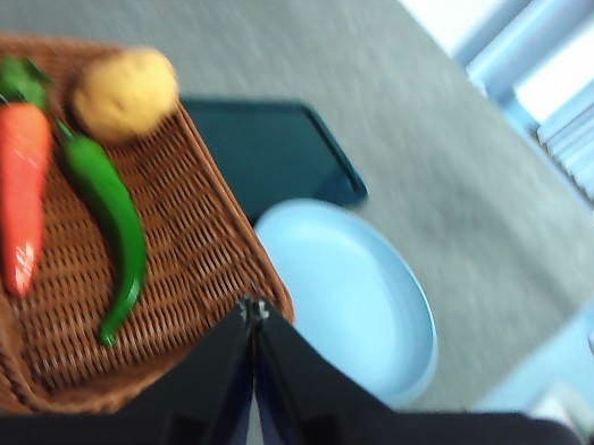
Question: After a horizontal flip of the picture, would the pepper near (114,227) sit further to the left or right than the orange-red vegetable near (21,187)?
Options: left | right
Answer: left

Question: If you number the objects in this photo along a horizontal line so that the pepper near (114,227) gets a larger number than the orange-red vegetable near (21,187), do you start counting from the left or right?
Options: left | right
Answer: left

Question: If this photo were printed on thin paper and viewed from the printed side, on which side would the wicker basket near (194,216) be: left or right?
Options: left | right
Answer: left

